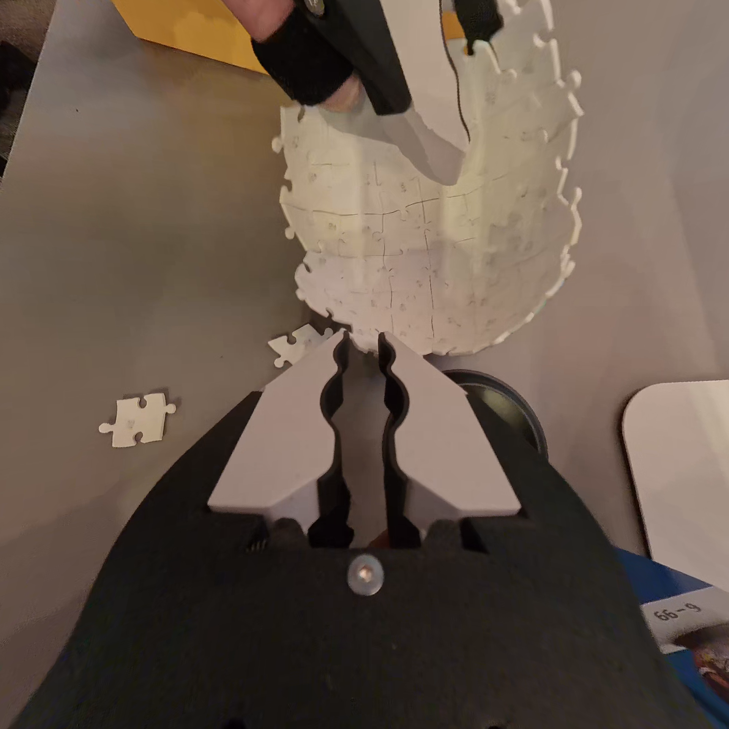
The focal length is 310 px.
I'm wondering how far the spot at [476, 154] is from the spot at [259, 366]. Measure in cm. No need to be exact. 16 centimetres
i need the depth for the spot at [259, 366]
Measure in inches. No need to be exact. 7 inches
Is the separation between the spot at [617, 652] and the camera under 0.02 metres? no
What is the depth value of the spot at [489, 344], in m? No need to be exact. 0.13 metres
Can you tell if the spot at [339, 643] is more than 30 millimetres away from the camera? yes
